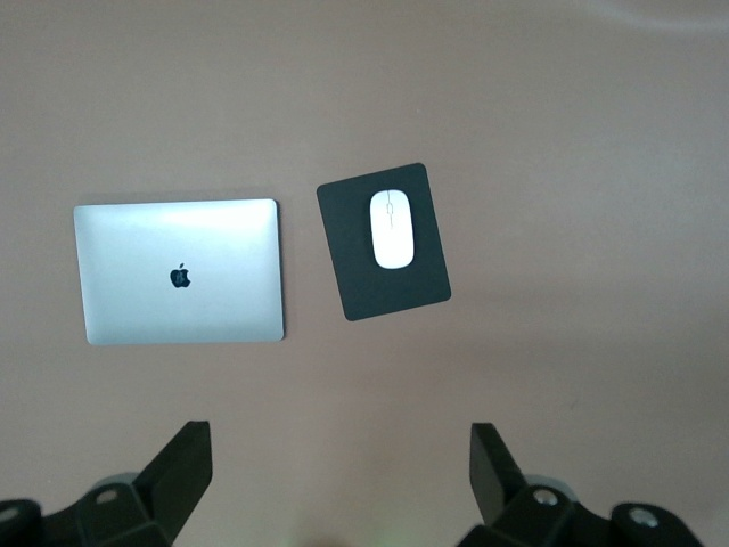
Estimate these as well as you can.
Pixel [418, 517] is at a depth of 71 centimetres.
Pixel [632, 364] lies at roughly 68 centimetres from the camera.
The segment joining pixel [418, 517] and pixel [632, 364] has a length of 41 centimetres.
